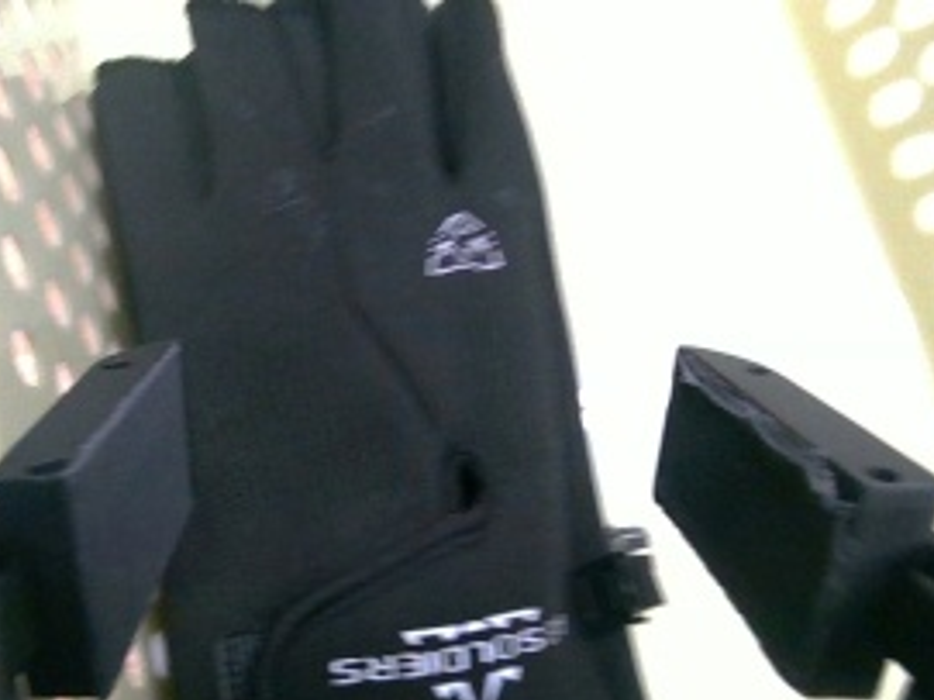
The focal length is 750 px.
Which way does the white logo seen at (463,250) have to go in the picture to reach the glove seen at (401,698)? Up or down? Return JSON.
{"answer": "down"}
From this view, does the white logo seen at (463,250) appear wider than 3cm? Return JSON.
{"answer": false}
